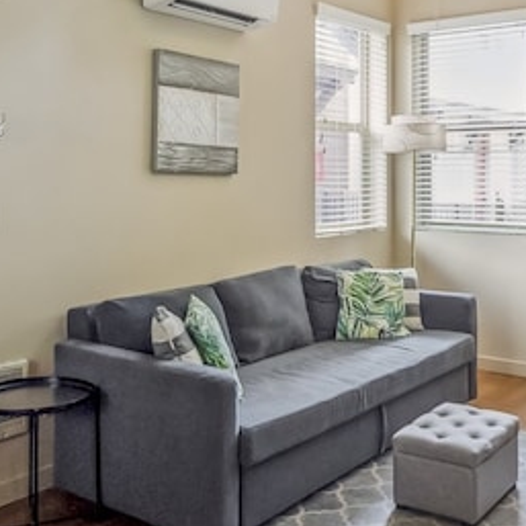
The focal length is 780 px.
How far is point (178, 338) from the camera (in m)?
3.12
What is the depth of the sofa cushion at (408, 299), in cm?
448.8
